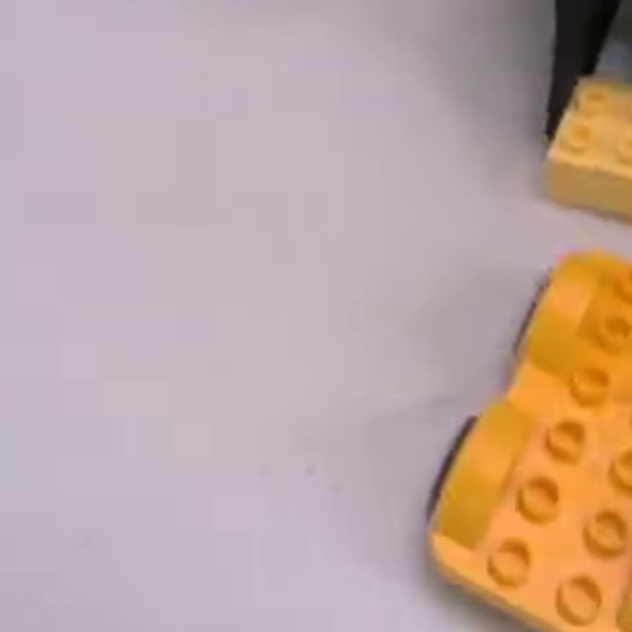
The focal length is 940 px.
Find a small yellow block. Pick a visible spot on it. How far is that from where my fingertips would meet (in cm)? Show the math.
Where the fingertips would meet: at (352, 535), depth ≈ 9.5 cm
Small yellow block: at (604, 158), depth ≈ 27.2 cm
Forward = object depth - fingertip depth = 27.2 - 9.5 = 17.7 cm
Right of the fingertips ≈ 7.5 cm
Down from the fingertips ≈ -4.6 cm
Distance = √(forward² + right² + down²) = √(17.7² + 7.5² + (-4.6)²) = 19.8 cm
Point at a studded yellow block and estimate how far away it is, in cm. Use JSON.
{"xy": [573, 509], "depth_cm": 20.6}
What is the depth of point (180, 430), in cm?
24.7
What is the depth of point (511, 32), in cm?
33.5
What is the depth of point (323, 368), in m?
0.256
